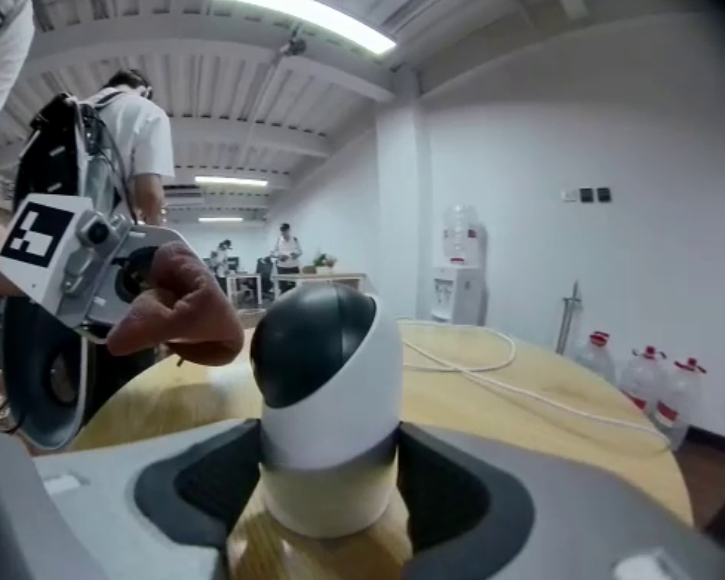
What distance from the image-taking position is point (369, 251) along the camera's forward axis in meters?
2.70

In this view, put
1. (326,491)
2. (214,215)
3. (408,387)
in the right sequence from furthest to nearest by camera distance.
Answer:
(214,215)
(408,387)
(326,491)

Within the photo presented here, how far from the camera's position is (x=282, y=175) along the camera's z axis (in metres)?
4.32

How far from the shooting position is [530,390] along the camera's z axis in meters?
0.19

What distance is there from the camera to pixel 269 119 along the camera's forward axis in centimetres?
248.0

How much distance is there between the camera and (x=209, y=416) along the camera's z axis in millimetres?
137

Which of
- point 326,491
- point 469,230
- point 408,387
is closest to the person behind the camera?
point 326,491

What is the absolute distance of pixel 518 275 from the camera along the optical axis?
4.723ft

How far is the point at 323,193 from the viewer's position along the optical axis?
3.36 metres

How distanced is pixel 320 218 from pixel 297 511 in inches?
146.02

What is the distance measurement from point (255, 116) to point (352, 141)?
1246 millimetres

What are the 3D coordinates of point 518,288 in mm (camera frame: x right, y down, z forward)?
(1075, -32, 1442)

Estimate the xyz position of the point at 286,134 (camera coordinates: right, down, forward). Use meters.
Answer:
(-0.977, -2.223, 2.765)

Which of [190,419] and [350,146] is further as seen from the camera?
[350,146]

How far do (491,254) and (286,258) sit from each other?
283.1 cm

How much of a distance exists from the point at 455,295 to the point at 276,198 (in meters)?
4.77

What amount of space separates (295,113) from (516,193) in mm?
2654

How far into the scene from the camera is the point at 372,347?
0.248 feet

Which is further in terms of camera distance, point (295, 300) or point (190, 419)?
point (190, 419)

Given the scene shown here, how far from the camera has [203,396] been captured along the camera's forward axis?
161 millimetres

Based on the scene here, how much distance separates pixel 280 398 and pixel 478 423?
0.516 ft

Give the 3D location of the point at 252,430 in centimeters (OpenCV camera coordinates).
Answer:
(-4.2, 5.5, 7.1)
